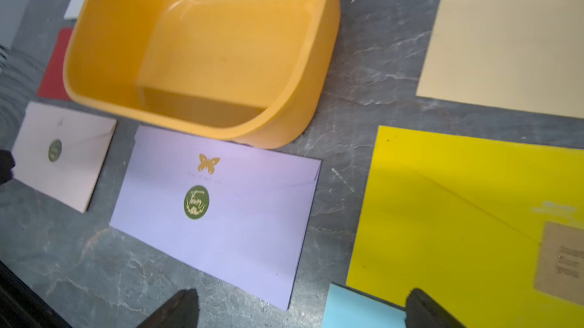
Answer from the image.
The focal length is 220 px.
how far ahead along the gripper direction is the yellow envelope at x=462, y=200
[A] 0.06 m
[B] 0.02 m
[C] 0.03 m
A
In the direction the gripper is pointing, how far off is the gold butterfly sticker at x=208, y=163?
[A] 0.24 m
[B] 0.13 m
B
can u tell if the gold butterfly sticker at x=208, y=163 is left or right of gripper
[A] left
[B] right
A
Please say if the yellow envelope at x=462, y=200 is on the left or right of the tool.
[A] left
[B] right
B
